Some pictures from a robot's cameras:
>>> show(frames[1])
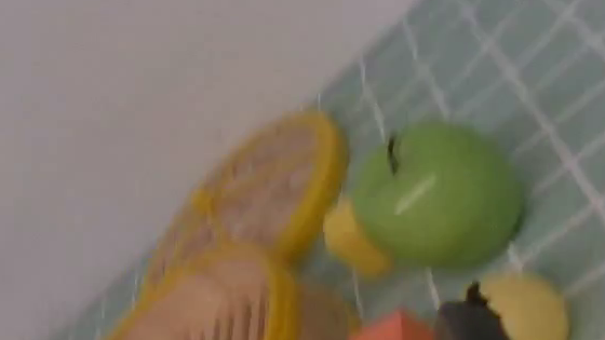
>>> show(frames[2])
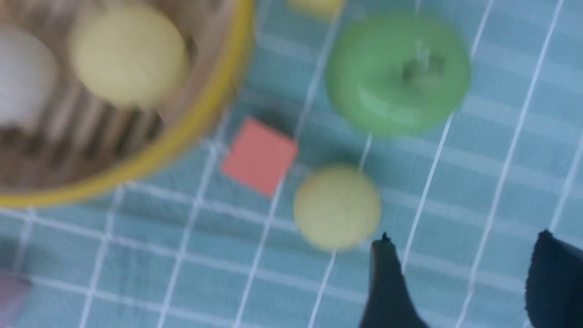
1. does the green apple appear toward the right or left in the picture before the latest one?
right
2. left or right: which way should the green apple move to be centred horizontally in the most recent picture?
left
